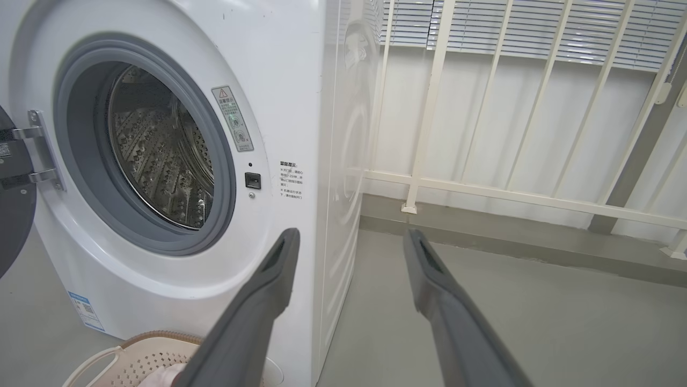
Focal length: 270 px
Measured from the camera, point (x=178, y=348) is 48.5 cm away.
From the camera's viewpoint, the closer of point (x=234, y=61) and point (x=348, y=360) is point (x=234, y=61).
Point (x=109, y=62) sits 36.5 cm from the camera.
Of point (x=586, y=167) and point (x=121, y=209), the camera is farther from point (x=586, y=167).
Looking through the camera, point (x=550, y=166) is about 107.1 cm away.
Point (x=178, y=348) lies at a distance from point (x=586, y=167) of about 147.0 cm.
